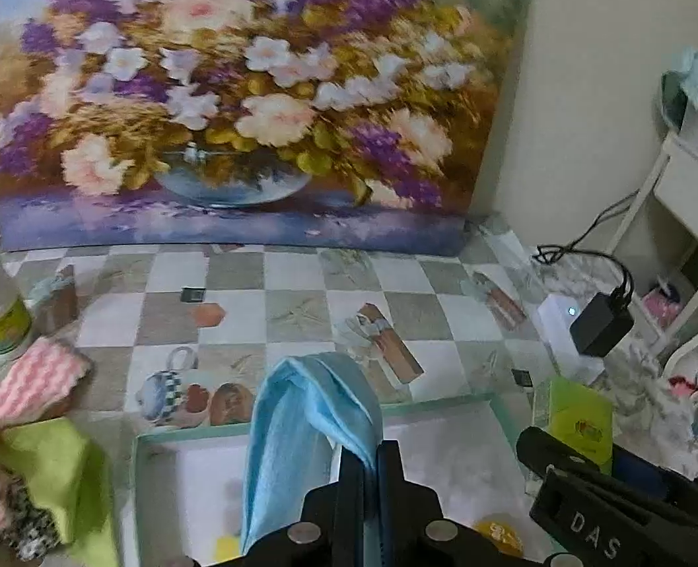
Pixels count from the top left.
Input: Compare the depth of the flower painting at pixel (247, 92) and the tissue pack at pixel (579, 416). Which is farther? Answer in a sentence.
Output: Between the flower painting at pixel (247, 92) and the tissue pack at pixel (579, 416), the object deeper in the scene is the flower painting.
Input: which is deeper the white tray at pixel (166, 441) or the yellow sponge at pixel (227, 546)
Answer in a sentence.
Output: In this photo, of the white tray at pixel (166, 441) and the yellow sponge at pixel (227, 546), the more distant one is the white tray.
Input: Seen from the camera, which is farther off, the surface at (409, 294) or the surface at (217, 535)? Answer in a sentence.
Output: As for the surface at (409, 294) and the surface at (217, 535), the farther away is the surface at (409, 294).
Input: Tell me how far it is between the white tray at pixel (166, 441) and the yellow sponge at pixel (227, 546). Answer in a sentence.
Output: The distance from the white tray at pixel (166, 441) to the yellow sponge at pixel (227, 546) is 91 millimeters.
